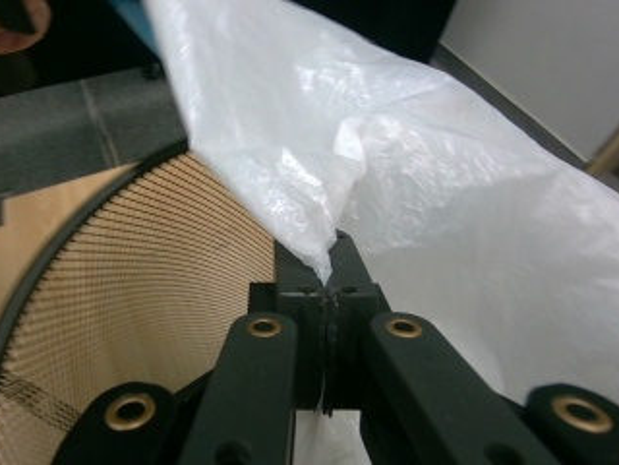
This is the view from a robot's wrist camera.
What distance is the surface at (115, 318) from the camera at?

~0.407 m

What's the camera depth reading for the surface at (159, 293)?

~0.428 m

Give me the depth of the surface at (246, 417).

~0.051 m

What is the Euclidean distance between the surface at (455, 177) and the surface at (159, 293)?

~0.370 m

